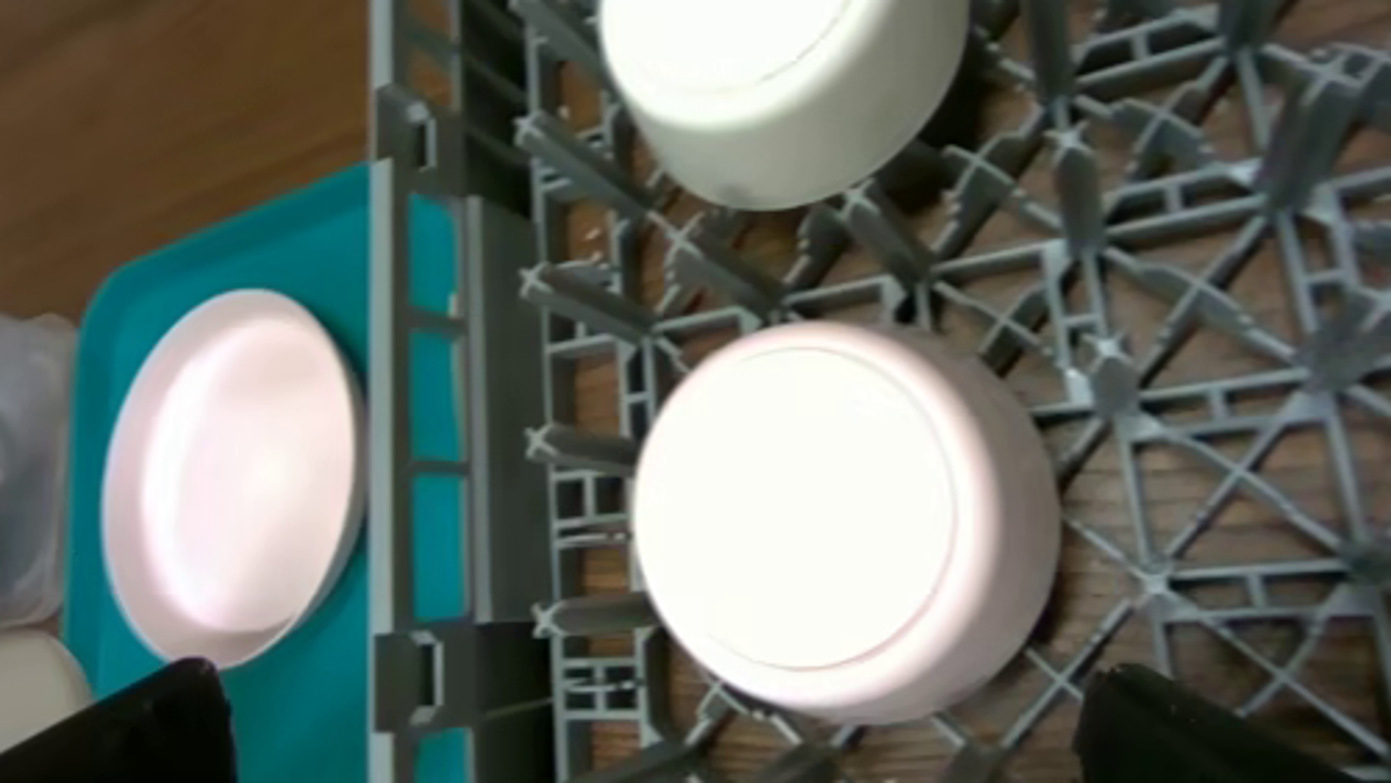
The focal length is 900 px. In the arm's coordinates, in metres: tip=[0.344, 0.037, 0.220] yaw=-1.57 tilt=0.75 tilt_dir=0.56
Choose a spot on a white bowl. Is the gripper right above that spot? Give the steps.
White bowl: pixel (845, 492)
Going straight down, the gripper lands at: (903, 626)
Offset right in the picture: about -0.012 m
Offset up in the picture: about 0.031 m
Picture right, in the arm's axes = (cos(yaw), sin(yaw)) = (cos(-1.57), sin(-1.57)) = (0.001, -1.000)
Picture up, in the arm's axes = (-sin(yaw), cos(yaw)) = (1.000, 0.001)
Move = offset right * picture right + offset up * picture up = -0.012 * (0.001, -1.000) + 0.031 * (1.000, 0.001) = (0.031, 0.012) m
Goal = tip + move = (0.344, 0.037) + (0.031, 0.012) = (0.375, 0.049) m
Distance to move = sqrt(0.031^2 + 0.012^2) = 0.033 m
Lined up (within 0.02 m)? 0.033 >= 0.02, so no
